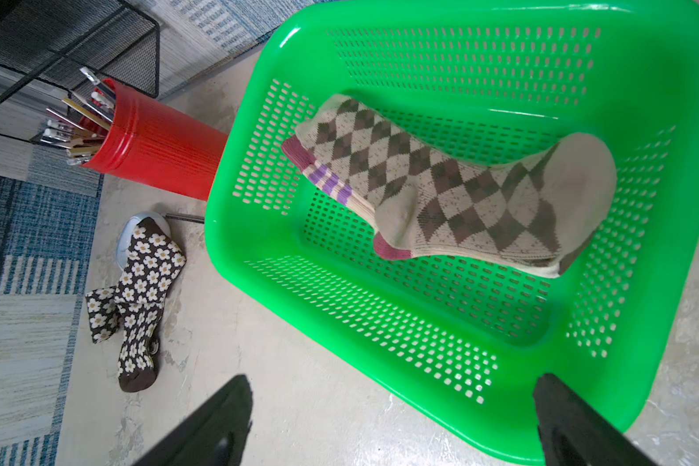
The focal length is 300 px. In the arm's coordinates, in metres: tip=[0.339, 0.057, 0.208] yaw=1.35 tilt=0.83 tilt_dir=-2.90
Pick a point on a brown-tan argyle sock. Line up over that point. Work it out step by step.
Brown-tan argyle sock: at (469, 193)
Where the gripper would land: (487, 344)
Error right in the image ≈ 0.000 m
Error up in the image ≈ 0.114 m
Image right, in the arm's axes = (cos(yaw), sin(yaw)) = (cos(1.35), sin(1.35)) = (0.219, 0.976)
Image up, in the arm's axes = (-sin(yaw), cos(yaw)) = (-0.976, 0.219)
Move = error right × image right + error up × image up = 0.000 × (0.219, 0.976) + 0.114 × (-0.976, 0.219) = (-0.111, 0.025) m
Target = tip + move = (0.339, 0.057) + (-0.111, 0.025) = (0.228, 0.082) m
Distance to move = √((-0.111)² + 0.025²) = 0.114 m
Lined up already (within 0.02 m)? 0.114 ≥ 0.02, so no
